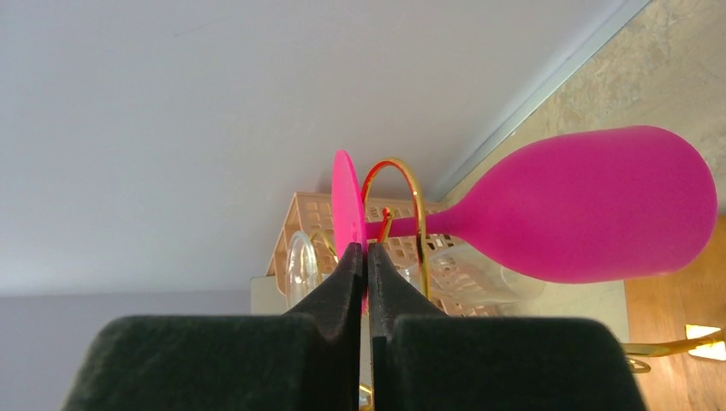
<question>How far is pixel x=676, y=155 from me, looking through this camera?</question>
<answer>16.6 cm</answer>
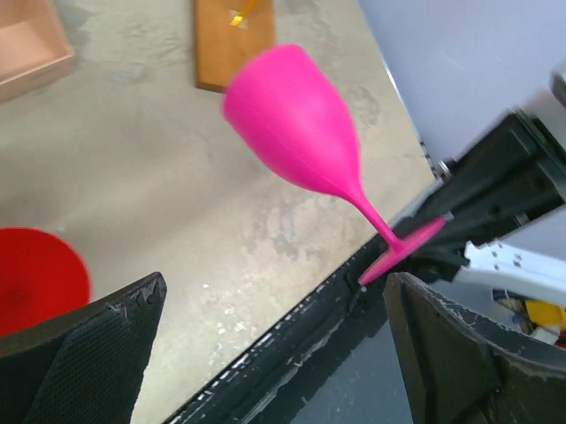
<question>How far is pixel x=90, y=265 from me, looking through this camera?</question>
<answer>40.0 cm</answer>
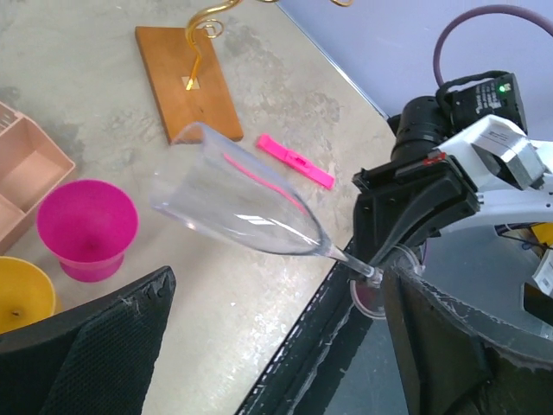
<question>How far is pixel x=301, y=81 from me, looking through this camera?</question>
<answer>74.9 cm</answer>
